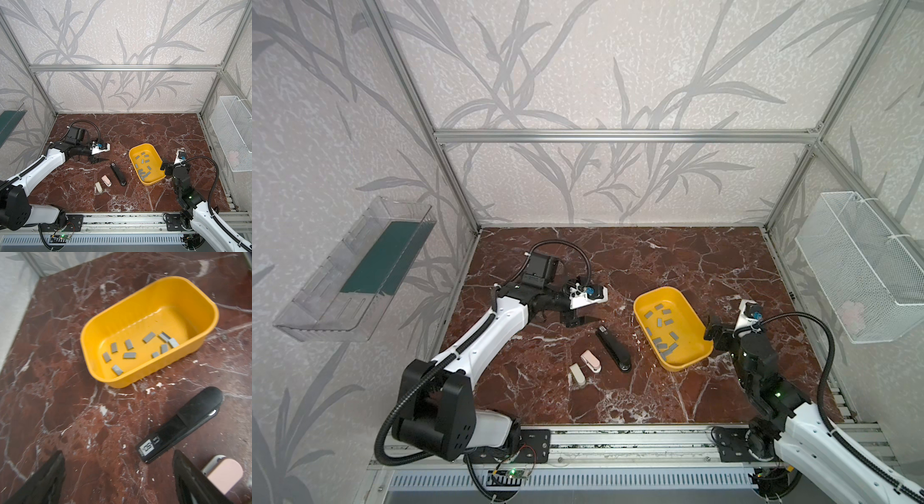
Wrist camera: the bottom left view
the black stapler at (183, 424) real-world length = 14 centimetres.
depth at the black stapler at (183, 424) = 20 centimetres.
